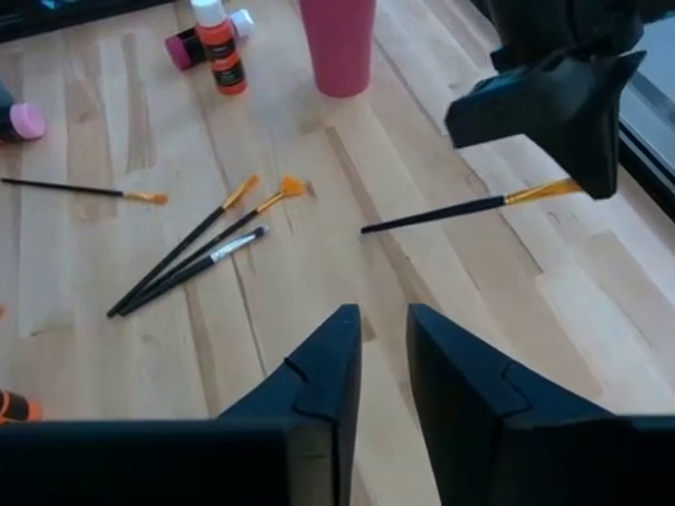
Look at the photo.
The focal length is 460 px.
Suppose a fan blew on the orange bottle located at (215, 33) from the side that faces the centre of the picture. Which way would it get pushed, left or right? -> left
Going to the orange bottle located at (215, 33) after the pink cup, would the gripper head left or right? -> left
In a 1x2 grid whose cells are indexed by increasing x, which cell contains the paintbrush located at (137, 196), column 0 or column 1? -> column 0
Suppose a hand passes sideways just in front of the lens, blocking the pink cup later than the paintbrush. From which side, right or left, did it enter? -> left
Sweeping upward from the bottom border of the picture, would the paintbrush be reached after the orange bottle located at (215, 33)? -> no
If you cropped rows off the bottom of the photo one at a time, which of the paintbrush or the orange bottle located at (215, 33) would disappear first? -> the paintbrush
